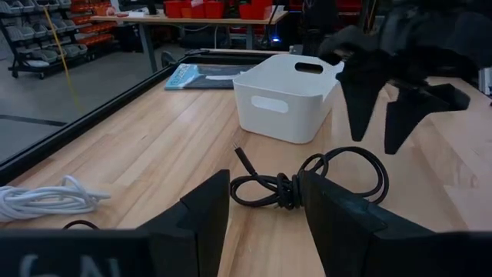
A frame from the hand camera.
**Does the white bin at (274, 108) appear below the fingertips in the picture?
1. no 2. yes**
1

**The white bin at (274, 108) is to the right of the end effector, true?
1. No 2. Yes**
2

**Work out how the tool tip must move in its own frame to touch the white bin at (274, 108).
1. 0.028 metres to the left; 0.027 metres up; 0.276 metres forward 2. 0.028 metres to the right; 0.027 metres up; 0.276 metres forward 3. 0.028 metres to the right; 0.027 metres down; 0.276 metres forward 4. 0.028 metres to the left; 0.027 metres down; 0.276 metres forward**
3

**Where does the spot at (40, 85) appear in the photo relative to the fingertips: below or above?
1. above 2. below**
1

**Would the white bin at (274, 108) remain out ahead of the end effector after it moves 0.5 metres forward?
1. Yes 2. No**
2

